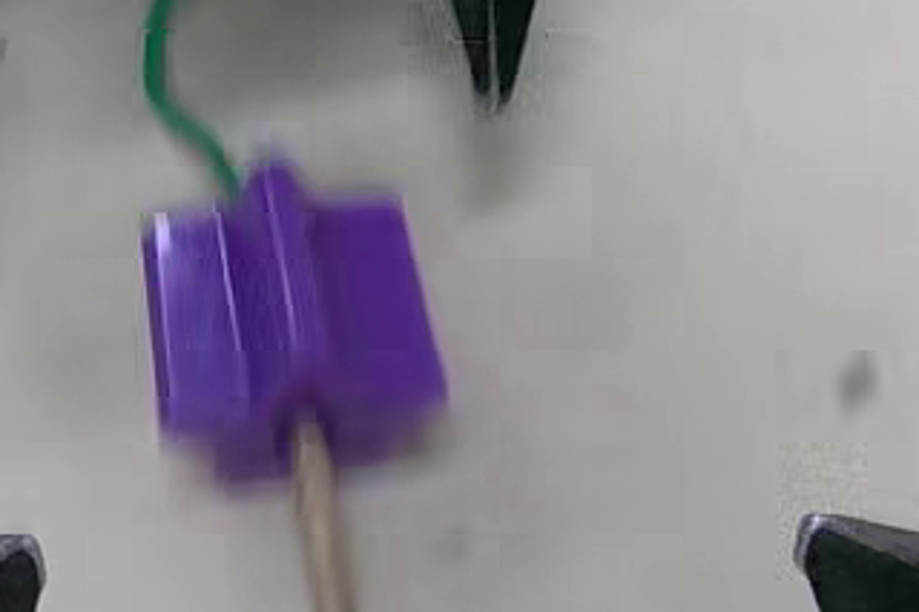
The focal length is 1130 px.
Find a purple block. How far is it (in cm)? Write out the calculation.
Location: (288, 300)
Edges: (154, 334), (422, 298)
Span in the image = √((422 - 154)² + (334 - 298)²) = 270 px
Physical span ≈ 3.3 cm
Depth = focal length × physical span / span in the image = 1130 × 3.3 / 270 = 13.8 cm
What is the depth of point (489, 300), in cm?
15.8
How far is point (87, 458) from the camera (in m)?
0.147
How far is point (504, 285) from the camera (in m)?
0.159
